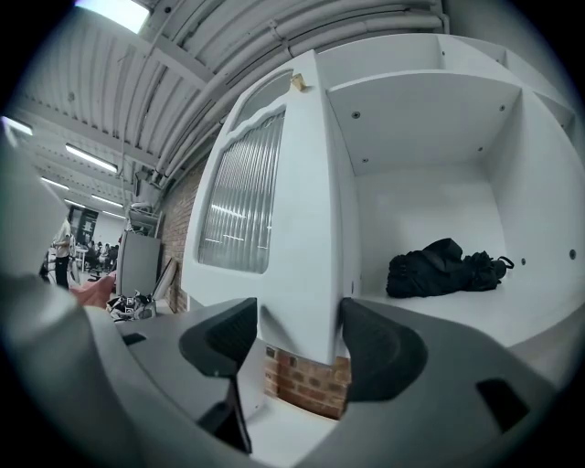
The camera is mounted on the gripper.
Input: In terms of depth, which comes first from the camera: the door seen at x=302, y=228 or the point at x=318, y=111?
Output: the door seen at x=302, y=228
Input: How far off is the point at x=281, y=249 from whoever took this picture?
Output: around 11.0 centimetres
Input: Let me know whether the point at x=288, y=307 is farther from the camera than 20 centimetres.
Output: no
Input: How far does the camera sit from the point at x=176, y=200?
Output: around 158.8 centimetres
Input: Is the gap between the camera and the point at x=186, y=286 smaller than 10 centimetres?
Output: no
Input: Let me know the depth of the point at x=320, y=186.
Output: around 10.3 centimetres
